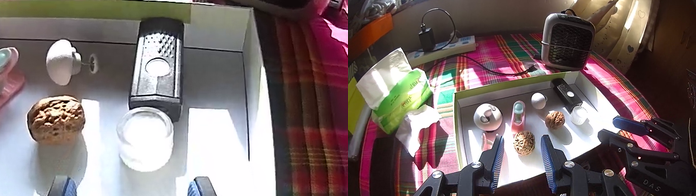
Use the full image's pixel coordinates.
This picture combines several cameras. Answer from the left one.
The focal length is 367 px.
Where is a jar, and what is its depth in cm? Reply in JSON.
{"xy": [146, 139], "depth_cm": 17.0}
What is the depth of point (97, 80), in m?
0.222
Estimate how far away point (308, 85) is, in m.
0.209
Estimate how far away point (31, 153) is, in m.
0.188
